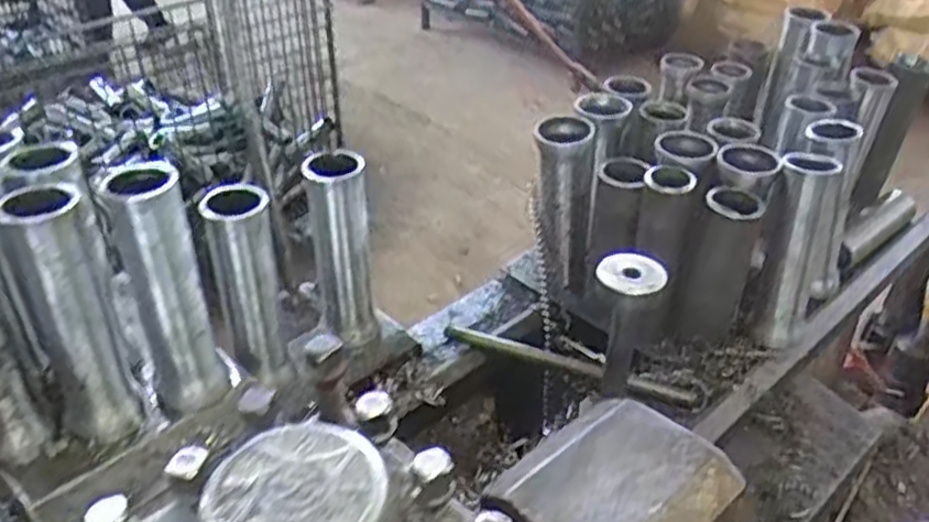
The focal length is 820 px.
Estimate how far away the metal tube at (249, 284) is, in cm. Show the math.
Edge pixels: (240, 183), (263, 383)
Real size: about 17.0 cm
Size in pixels = sqrt((263 - 240)^2 + (383 - 183)^2) = 201 px
Distance = focal length * real size / size in pixels = 820 * 17.0 / 201 = 69.4 cm
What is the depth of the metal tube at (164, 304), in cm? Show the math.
Edge pixels: (133, 163), (194, 411)
Real size: about 19.2 cm
Size in pixels = sqrt((194 - 133)^2 + (411 - 163)^2) = 255 px
Distance = focal length * real size / size in pixels = 820 * 19.2 / 255 = 61.7 cm
